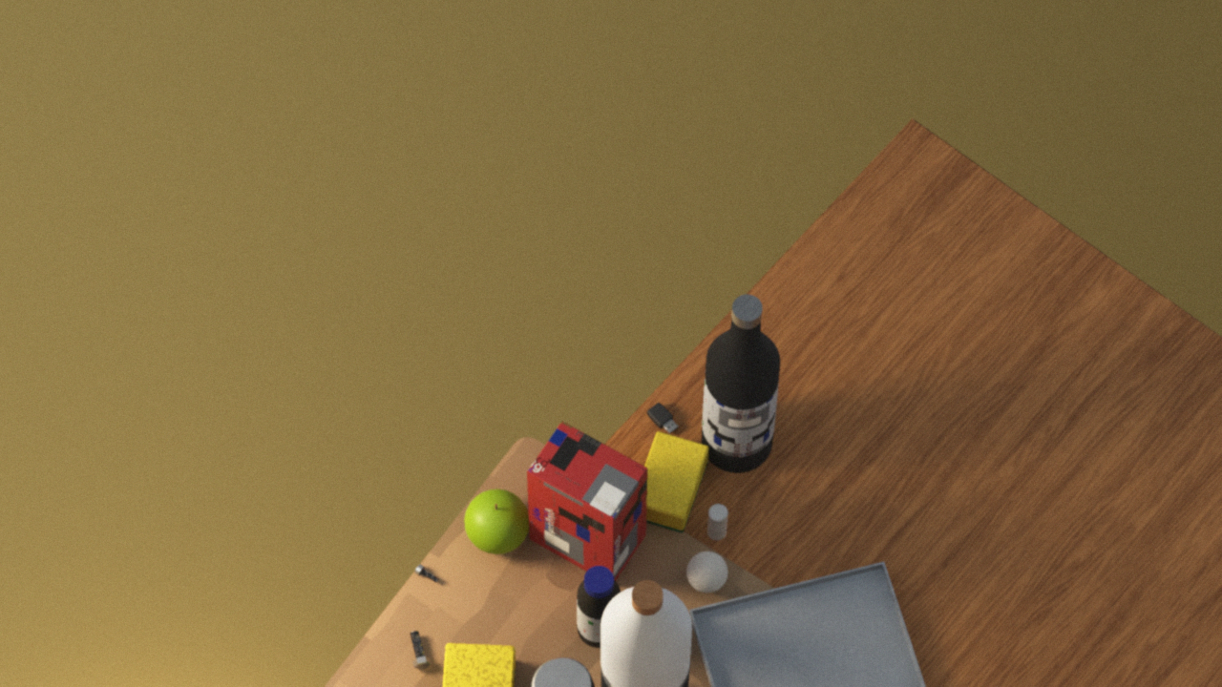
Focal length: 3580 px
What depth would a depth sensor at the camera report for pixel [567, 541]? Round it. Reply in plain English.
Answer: Around 12 feet.
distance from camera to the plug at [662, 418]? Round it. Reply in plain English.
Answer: Around 13 feet.
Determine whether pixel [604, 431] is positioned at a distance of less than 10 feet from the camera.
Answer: No.
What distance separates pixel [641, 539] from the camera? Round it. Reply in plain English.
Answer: The camera is 12 feet from pixel [641, 539].
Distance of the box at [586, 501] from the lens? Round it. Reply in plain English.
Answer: That's 12 feet.
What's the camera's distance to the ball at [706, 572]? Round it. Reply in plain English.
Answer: Approximately 12 feet.
